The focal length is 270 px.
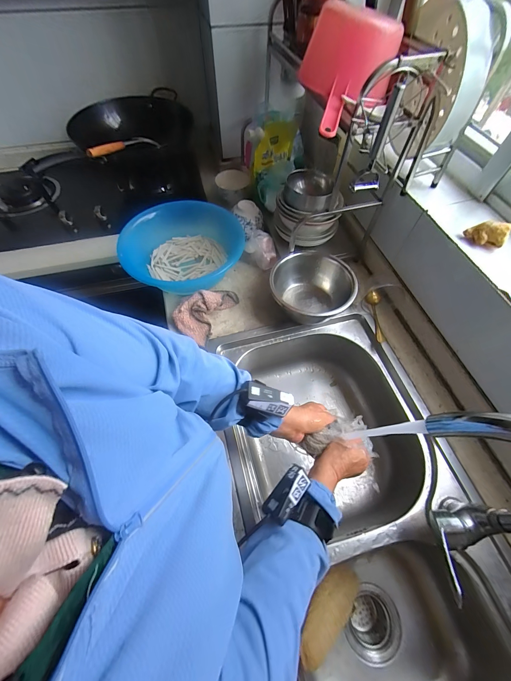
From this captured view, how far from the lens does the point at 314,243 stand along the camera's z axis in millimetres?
732

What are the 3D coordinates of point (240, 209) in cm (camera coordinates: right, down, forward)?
(-4.3, -37.6, 76.3)

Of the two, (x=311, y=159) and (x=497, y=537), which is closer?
(x=497, y=537)

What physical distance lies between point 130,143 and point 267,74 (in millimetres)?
439

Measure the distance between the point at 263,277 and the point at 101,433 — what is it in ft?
2.06

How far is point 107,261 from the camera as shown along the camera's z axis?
80.1 cm

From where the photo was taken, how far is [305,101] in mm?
779

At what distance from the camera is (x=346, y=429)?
0.46 metres

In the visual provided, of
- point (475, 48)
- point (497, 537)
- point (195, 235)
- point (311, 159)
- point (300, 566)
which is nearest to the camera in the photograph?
point (300, 566)

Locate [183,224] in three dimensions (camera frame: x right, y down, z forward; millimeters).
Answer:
(-208, -335, 765)

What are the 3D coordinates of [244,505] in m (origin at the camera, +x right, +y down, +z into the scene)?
(-0.020, 0.297, 0.478)

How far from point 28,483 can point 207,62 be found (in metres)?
1.11

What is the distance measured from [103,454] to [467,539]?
53.2 centimetres

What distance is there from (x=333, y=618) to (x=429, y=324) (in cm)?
58.1

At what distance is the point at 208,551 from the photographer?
0.21 meters

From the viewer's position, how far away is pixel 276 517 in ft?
1.08

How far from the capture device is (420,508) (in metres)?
0.49

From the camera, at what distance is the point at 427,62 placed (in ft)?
1.28

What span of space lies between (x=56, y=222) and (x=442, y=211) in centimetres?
116.9

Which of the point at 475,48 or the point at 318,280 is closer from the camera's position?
the point at 475,48

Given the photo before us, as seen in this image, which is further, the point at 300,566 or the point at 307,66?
the point at 307,66

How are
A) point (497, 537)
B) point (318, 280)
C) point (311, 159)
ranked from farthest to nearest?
1. point (311, 159)
2. point (318, 280)
3. point (497, 537)

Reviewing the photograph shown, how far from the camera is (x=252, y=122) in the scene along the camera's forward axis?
0.80 m
